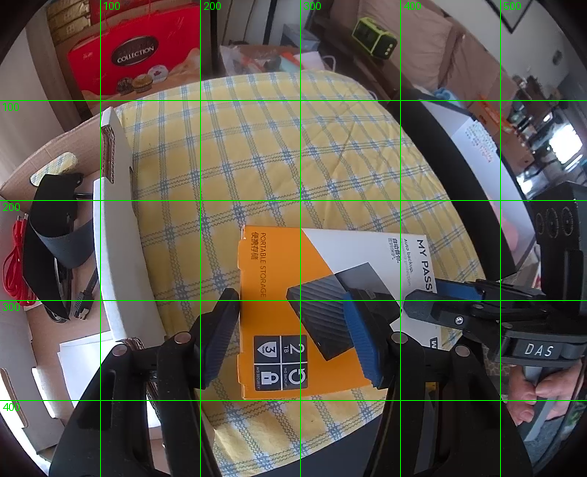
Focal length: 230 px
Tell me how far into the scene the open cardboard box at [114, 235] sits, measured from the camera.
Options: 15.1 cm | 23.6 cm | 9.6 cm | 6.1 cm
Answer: 9.6 cm
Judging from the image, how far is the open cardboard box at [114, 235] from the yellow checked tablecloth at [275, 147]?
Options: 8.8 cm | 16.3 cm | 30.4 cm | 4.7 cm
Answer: 16.3 cm
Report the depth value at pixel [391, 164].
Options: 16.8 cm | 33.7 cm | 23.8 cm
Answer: 23.8 cm
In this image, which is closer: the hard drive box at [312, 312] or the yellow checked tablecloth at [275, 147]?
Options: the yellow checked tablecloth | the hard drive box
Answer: the hard drive box
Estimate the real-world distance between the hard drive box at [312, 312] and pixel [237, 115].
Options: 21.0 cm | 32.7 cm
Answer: 21.0 cm
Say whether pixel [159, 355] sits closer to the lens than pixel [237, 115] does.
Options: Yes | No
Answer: Yes
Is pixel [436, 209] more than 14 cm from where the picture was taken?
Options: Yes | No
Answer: Yes
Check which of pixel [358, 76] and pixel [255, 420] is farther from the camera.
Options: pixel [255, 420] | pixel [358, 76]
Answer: pixel [358, 76]
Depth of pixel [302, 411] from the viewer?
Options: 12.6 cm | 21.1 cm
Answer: 12.6 cm
